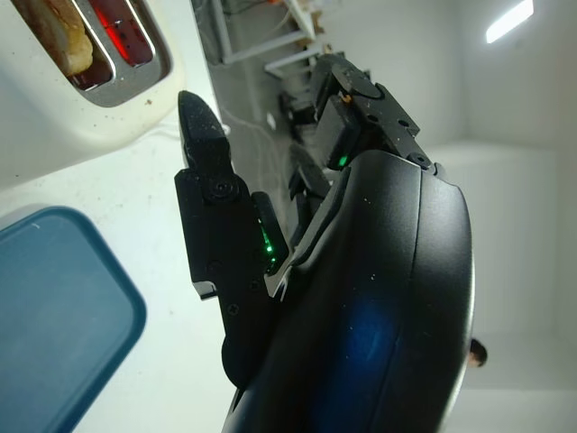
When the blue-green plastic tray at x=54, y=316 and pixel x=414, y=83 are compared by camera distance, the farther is pixel x=414, y=83.
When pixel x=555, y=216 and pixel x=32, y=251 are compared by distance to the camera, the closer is pixel x=32, y=251.
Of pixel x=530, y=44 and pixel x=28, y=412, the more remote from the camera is pixel x=530, y=44.
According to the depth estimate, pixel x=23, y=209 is 22.0 cm from the camera.
